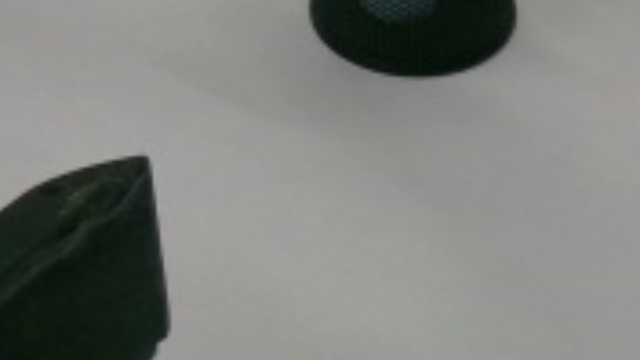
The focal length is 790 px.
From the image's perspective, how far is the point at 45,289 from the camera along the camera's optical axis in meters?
0.068

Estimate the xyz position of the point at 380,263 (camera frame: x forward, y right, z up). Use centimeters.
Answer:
(23.9, 1.9, -2.5)

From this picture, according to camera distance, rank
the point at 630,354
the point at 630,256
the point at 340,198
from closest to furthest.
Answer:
the point at 630,354 → the point at 630,256 → the point at 340,198

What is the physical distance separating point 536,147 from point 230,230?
0.105 metres

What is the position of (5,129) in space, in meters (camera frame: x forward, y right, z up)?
(0.284, -0.101, 0.017)

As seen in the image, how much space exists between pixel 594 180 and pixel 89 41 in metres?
0.192

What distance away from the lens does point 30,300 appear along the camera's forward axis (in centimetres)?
6.7

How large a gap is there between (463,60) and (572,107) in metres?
0.044

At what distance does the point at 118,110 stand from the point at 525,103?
0.142 metres

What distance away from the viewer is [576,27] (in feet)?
1.007

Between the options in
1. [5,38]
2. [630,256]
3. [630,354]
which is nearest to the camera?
[630,354]

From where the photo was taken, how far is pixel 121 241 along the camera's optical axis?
0.257 ft

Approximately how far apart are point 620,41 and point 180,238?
183 millimetres

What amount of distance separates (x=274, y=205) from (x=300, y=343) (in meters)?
0.050

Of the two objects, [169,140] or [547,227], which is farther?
[169,140]

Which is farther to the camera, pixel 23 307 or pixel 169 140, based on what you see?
pixel 169 140

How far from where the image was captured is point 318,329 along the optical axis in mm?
226

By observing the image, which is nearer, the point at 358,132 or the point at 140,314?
the point at 140,314

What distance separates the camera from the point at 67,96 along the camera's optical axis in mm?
294

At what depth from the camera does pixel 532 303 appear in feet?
0.739

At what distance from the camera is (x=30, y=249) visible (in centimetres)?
7.0

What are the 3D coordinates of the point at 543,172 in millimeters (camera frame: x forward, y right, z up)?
(257, 75, 2)

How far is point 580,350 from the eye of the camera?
0.703 ft
